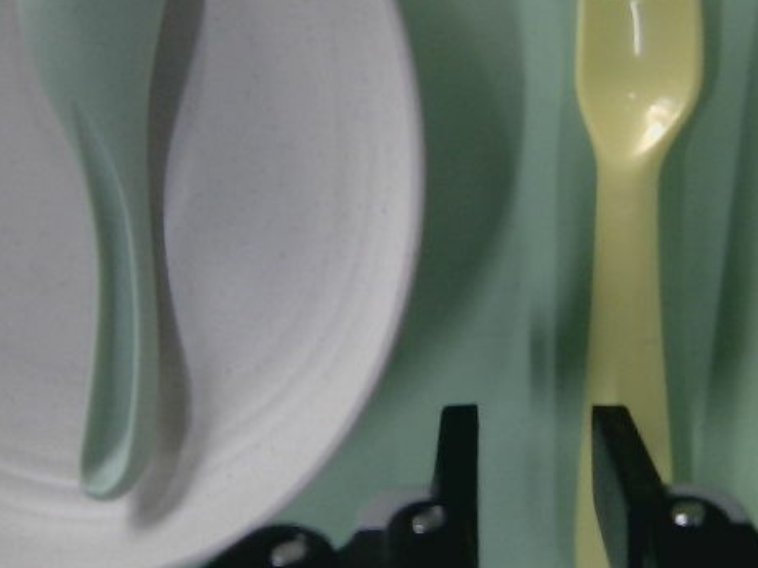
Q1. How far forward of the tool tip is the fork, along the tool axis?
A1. 0.5 cm more.

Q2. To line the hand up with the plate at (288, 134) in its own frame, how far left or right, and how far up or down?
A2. You'd move 5.5 cm left and 6.6 cm up.

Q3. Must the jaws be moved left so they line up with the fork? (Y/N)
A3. N

